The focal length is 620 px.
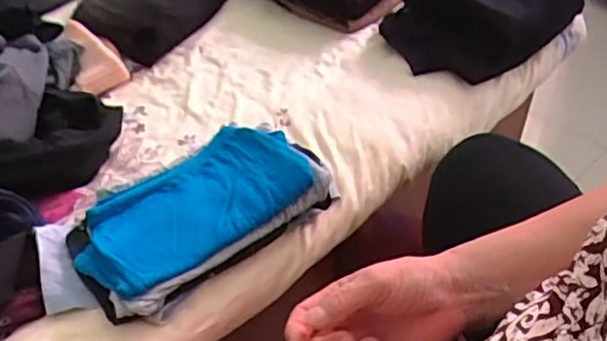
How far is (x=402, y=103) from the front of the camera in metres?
0.779

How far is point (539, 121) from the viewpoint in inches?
59.43

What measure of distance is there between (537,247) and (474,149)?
0.265m

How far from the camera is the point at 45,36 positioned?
102.2 centimetres

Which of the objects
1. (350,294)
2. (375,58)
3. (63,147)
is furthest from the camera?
(375,58)

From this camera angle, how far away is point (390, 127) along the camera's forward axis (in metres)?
0.746

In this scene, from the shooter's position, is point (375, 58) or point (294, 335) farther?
point (375, 58)

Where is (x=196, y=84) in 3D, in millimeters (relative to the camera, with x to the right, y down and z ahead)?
(-151, -121, 884)

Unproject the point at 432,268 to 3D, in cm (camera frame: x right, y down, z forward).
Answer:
(9.5, 7.2, 45.3)

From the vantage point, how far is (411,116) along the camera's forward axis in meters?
0.762

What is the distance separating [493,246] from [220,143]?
1.040 feet

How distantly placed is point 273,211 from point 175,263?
10.5cm

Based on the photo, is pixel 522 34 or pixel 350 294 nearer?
pixel 350 294

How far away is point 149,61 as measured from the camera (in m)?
0.922

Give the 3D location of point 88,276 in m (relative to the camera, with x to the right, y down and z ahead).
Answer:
(-0.198, 0.098, 0.576)

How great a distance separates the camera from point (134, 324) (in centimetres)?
55.6

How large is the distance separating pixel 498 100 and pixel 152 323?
0.548 meters

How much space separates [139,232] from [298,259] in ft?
0.538

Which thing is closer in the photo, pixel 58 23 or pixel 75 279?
pixel 75 279

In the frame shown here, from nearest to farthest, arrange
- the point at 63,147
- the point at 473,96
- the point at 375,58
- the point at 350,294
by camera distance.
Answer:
the point at 350,294
the point at 63,147
the point at 473,96
the point at 375,58

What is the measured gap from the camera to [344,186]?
696mm

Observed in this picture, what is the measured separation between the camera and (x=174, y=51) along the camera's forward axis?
0.934m

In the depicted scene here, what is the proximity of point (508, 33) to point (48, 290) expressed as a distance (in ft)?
2.191
